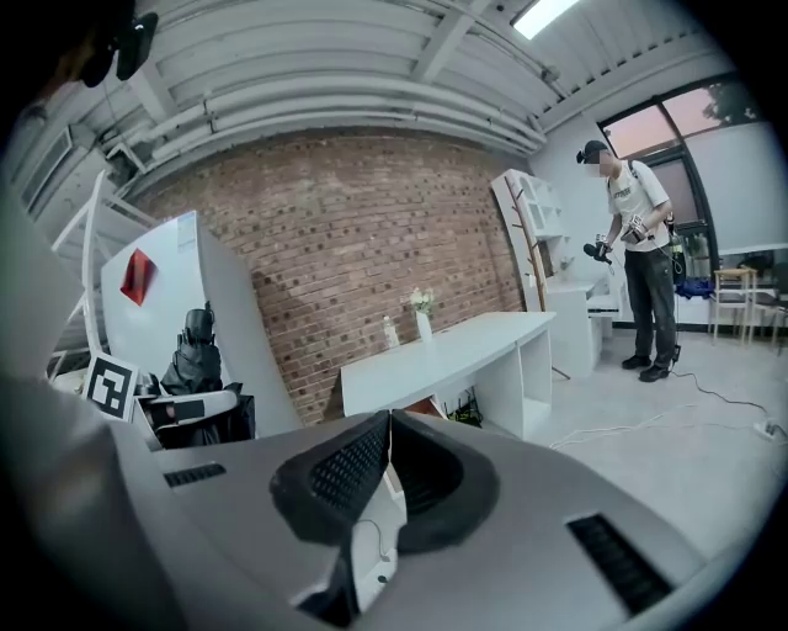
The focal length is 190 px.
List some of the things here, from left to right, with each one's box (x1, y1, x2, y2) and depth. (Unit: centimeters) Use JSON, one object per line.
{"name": "white desk", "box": [341, 313, 555, 439], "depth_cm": 91.2}
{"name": "white bottle", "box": [383, 316, 400, 349], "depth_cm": 104.5}
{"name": "white vase", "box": [416, 312, 432, 343], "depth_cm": 109.5}
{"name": "wooden coat rack", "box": [504, 176, 547, 312], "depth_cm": 127.3}

